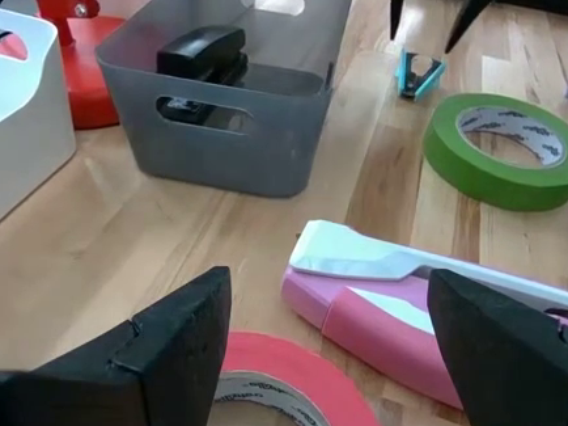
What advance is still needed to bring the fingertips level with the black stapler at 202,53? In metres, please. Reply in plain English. The fingertips would draw even with the black stapler at 202,53 after a forward move of 0.238 m.
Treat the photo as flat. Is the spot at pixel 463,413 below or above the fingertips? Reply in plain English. In the photo, the spot at pixel 463,413 is below the fingertips.
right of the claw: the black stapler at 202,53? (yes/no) No.
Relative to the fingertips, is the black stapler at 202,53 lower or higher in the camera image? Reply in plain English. In the camera image, the black stapler at 202,53 appears higher than the fingertips.
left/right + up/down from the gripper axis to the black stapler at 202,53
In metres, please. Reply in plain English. The sideways and vertical offset from the gripper's axis to the black stapler at 202,53 is 0.078 m left and 0.065 m up.
